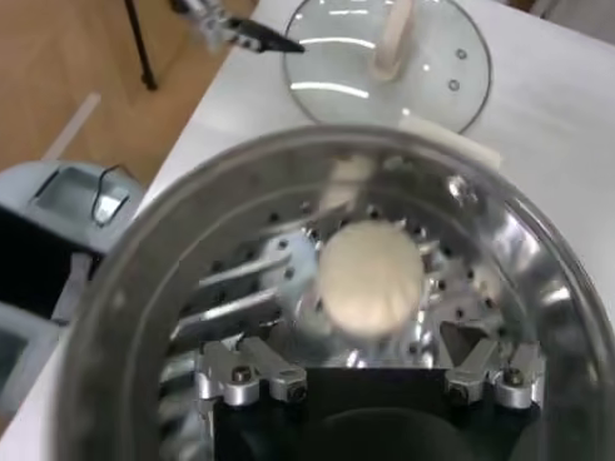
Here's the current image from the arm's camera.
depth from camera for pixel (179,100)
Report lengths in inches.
56in or so.
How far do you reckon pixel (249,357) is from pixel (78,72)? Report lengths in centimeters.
It comes to 161cm.
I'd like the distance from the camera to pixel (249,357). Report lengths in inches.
6in.
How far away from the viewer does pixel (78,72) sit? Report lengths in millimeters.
About 1467mm from the camera.
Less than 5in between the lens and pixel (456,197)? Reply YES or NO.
NO
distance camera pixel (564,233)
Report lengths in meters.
About 0.46m from the camera.
